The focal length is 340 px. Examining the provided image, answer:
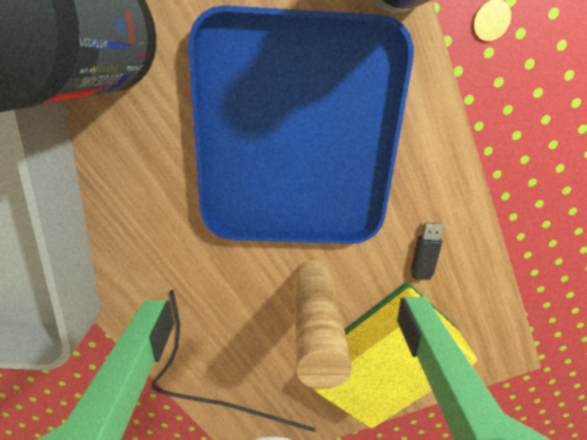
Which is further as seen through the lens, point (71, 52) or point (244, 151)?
point (244, 151)

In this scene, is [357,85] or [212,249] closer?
[357,85]

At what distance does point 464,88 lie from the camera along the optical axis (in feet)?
0.689

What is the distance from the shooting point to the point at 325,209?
239mm

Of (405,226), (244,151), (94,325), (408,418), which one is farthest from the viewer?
(408,418)

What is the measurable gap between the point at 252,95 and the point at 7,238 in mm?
203

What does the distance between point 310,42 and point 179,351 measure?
0.857 ft

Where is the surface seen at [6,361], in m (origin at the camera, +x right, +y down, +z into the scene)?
(-0.204, 0.100, 0.242)

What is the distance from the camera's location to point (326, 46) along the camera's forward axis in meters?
0.196

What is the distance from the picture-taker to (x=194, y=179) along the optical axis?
0.231 metres

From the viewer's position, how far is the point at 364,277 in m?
0.267

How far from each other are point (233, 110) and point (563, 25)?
19.8 cm

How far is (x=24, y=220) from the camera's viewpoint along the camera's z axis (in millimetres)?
238

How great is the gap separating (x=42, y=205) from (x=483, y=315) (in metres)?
0.328

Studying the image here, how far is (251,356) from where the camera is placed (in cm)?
30.1

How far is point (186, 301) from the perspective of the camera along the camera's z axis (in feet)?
0.898

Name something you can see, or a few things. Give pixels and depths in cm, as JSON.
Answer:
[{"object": "tray", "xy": [297, 120], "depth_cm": 21.3}, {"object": "coin", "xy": [491, 20], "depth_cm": 19.3}, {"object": "cylinder", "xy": [319, 328], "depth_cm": 19.4}, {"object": "plug", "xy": [427, 252], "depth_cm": 24.7}, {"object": "sponge", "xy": [384, 363], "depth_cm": 25.5}, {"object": "bottle", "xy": [71, 49], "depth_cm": 12.1}]

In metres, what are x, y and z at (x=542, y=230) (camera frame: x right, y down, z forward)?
(0.185, 0.008, 0.253)
